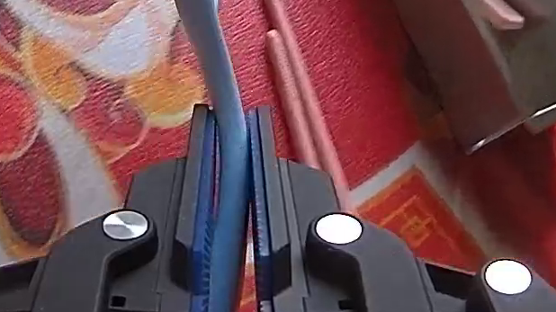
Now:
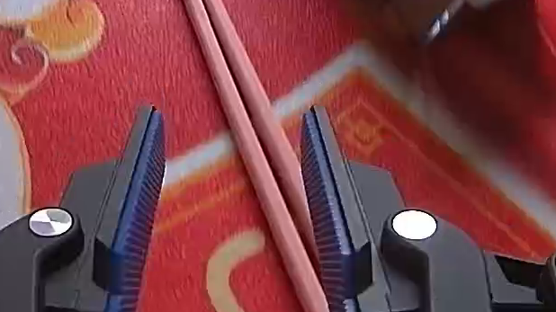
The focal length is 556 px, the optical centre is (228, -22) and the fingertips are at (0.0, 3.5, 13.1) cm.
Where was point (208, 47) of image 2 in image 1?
[298, 133]
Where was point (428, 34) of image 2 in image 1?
[476, 143]
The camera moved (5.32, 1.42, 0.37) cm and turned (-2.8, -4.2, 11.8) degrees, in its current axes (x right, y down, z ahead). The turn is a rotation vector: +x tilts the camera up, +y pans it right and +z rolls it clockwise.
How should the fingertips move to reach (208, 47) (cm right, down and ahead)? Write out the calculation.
In image 1: (298, 133)
Lens distortion: small
Without the rotation = (298, 133) rotated by (2.8, 4.2, -11.8) degrees = (366, 84)
Parallax in x = 366 − 208 = 158 px
Pixels from centre = 366 − 228 = 138 px
Depth = (focal length × move right − pixels from centre × move ahead) / parallax = (556 × 5.32 − 138 × 0.37) / 158 = (2957.92 − 51.06) / 158 = 2906.86 / 158 = 18.4 cm
Right of the camera = (x − centre x) × depth / focal length = (208 − 228) × 18.4 / 556 = -0.7 cm
Down from the camera = (y − centre y) × depth / focal length = (47 − (-22)) × 18.4 / 556 = 2.3 cm
Offset = (right, down, depth) − fingertips = (-0.7, 2.3, 18.4) − (0.0, 3.5, 13.1) = (-0.7, -1.2, 5.3) cm
If I closed now, would that point be between the fingertips? no
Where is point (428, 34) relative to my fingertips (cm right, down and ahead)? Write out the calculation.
In image 1: (476, 143)
Lens distortion: too large to triangulate
Estimated depth ≈ 19.6 cm
Right of the camera ≈ 7.4 cm
Down from the camera ≈ 2.1 cm
Offset = (right, down, depth) − fingertips = (7.4, 2.1, 19.6) − (0.0, 3.5, 13.1) = (7.4, -1.4, 6.5) cm
If I closed now, would that point be between the fingertips? no
